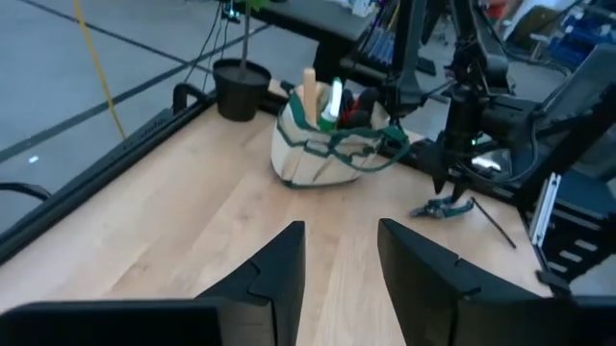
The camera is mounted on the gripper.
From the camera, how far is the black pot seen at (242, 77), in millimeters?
632
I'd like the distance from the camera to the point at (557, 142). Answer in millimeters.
610
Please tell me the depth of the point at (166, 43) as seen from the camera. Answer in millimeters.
2858
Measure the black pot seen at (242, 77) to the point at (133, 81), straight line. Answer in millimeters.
2057
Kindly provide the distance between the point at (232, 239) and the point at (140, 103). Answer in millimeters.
2025
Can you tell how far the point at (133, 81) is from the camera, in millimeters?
2259
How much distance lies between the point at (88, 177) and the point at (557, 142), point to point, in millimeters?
821
